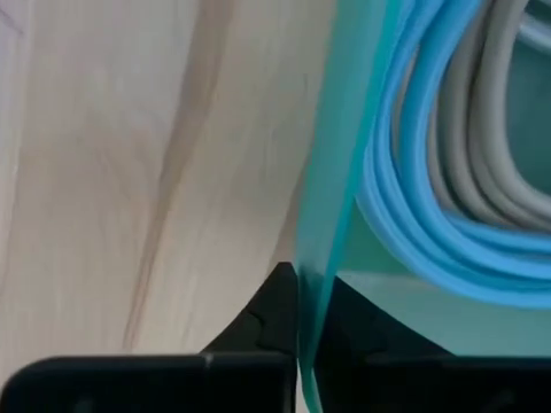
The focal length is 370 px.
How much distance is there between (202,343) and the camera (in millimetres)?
152

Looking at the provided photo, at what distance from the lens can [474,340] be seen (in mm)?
154

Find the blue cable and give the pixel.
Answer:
[420, 218]

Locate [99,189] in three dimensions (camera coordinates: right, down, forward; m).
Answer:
(-0.061, -0.006, 0.125)

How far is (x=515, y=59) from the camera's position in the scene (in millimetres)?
116

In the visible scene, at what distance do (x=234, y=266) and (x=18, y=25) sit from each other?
10.3cm

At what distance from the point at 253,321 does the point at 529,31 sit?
11.4 centimetres

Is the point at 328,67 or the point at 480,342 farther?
the point at 480,342

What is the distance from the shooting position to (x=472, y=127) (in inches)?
4.65

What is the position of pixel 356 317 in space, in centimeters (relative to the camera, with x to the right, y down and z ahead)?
(1.5, 2.1, 7.2)

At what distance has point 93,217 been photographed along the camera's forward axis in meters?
0.129

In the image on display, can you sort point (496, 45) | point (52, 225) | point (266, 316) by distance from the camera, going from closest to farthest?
point (266, 316)
point (496, 45)
point (52, 225)

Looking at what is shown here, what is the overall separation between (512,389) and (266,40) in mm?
106

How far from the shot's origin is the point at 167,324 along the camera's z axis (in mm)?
147

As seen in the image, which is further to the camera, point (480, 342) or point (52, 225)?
point (480, 342)

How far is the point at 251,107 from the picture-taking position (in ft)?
0.395

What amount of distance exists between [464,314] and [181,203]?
11.9 cm

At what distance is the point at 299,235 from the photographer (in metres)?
0.133
